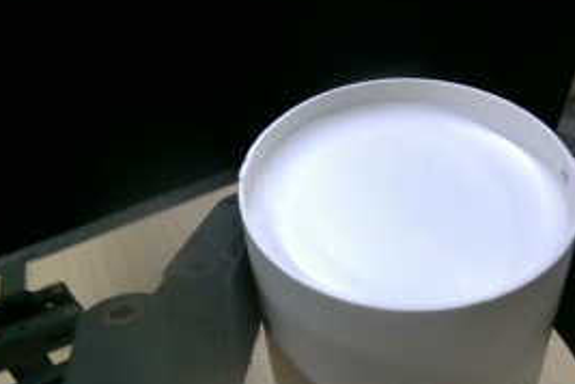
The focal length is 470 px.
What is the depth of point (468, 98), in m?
0.093
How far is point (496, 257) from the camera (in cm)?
7.3
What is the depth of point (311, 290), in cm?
6.4
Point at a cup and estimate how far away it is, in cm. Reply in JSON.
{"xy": [412, 193], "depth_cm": 8.2}
